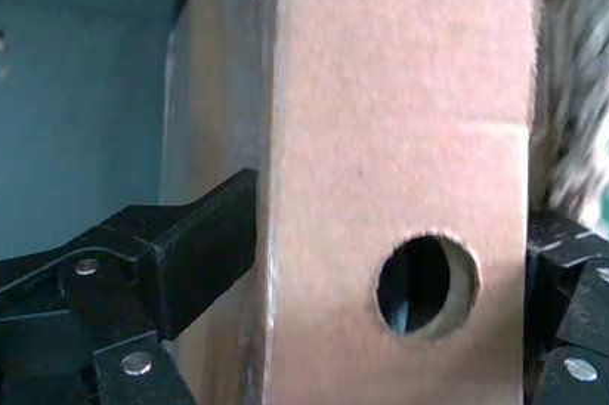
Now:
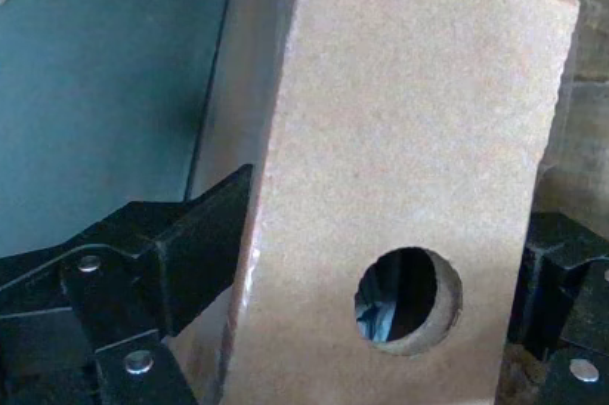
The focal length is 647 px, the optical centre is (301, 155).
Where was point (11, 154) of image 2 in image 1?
[20, 193]
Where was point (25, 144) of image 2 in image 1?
[31, 184]
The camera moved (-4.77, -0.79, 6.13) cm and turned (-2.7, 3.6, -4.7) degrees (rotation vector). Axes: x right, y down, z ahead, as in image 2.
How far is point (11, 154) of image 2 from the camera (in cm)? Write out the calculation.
Same point in image 1: (20, 193)
Lens distortion: small
With the camera's turn undone = (20, 193) rotated by (2.7, -3.6, 4.7) degrees = (-30, 138)
Disparity in x = -30 − 11 = -41 px
Pixels from centre = -30 − 301 = -331 px
Depth = (focal length × move right − pixels from centre × move ahead) ÷ disparity = (647 × (-4.77) − (-331) × 6.13) ÷ (-41) = (-3086.19 − (-2029.03)) ÷ (-41) = -1057.16 ÷ (-41) = 25.8 cm
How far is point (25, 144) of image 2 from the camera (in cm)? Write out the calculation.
Same point in image 1: (31, 184)
Lens distortion: small
With the camera's turn undone = (31, 184) rotated by (2.7, -3.6, 4.7) degrees = (-18, 129)
Disparity in x = -18 − 25 = -43 px
Pixels from centre = -18 − 301 = -319 px
Depth = (focal length × move right − pixels from centre × move ahead) ÷ disparity = (647 × (-4.77) − (-319) × 6.13) ÷ (-43) = (-3086.19 − (-1955.47)) ÷ (-43) = -1130.72 ÷ (-43) = 26.3 cm
